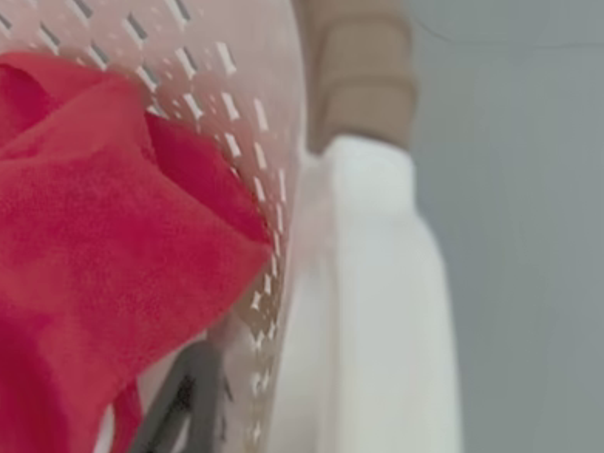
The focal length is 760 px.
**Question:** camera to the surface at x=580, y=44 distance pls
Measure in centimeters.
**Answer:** 26.8 cm.

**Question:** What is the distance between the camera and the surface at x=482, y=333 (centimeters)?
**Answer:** 25.5 cm.

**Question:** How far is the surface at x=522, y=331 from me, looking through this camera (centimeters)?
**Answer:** 25.5 cm.

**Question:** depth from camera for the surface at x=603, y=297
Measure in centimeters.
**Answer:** 25.6 cm.

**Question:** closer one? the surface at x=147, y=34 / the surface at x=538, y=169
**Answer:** The surface at x=147, y=34.

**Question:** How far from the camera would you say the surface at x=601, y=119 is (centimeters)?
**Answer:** 26.4 cm.

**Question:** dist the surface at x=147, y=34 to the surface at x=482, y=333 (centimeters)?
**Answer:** 15.3 cm.

